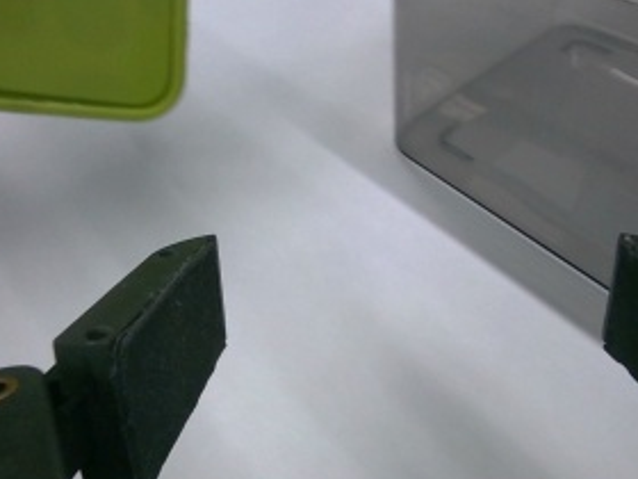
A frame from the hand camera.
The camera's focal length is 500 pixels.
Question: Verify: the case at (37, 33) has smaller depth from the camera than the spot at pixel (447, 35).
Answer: Yep

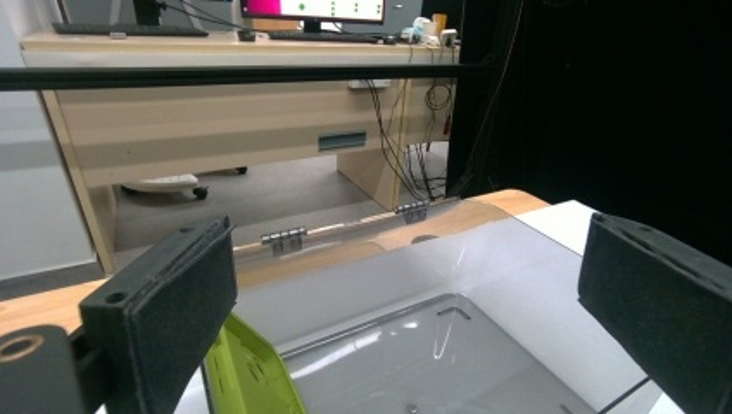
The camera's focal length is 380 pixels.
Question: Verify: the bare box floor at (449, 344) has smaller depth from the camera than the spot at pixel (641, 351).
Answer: Nope

